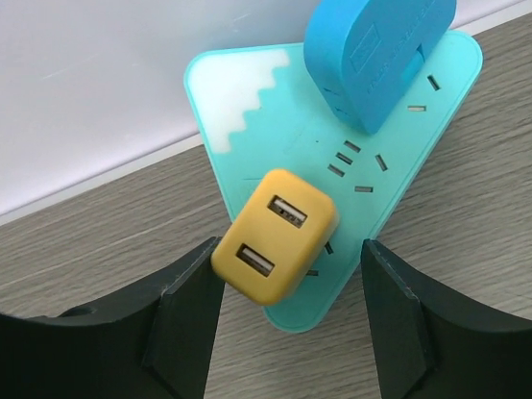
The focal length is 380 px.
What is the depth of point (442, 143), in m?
0.183
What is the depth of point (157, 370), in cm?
8.1
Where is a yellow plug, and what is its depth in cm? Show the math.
Location: (273, 243)
Edge pixels: (240, 291), (311, 186)
Size in pixels = sqrt((311 - 240)^2 + (291 - 186)^2) = 127 px
True size: about 3.9 cm
Depth = focal length * true size / size in pixels = 380 * 3.9 / 127 = 11.7 cm
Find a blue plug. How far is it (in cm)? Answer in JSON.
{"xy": [375, 28], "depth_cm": 11.7}
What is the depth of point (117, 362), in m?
0.063
